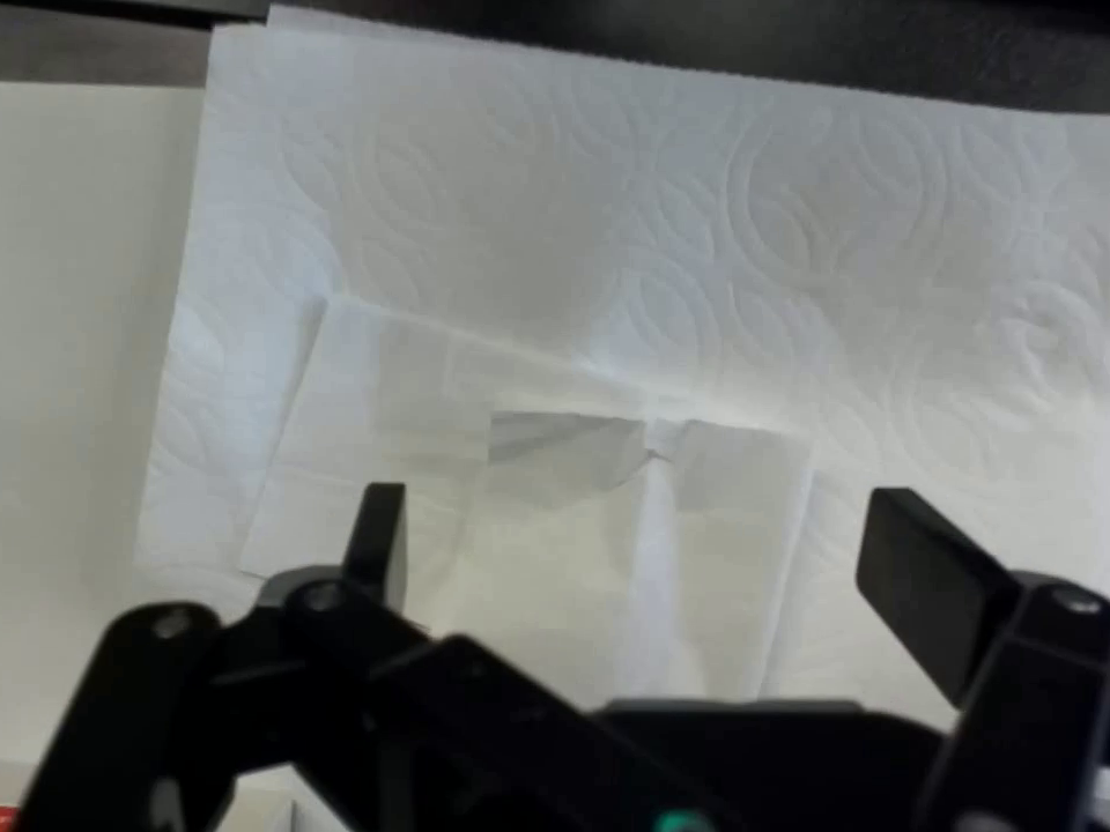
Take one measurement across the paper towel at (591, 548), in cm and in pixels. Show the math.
Real size ≈ 8.8 cm
Opposite edges: (467, 518), (781, 596)
Apparent size = sqrt((781 - 467)^2 + (596 - 518)^2) = 324 px
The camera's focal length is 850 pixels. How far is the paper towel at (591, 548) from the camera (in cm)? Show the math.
Distance = focal length * real size / apparent size = 850 * 8.8 / 324 = 23.1 cm
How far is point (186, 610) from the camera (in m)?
0.109
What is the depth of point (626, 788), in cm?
7.3
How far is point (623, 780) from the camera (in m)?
0.074
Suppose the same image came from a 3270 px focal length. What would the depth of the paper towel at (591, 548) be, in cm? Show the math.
Distance = focal length * real size / apparent size = 3270 * 8.8 / 324 = 88.8 cm
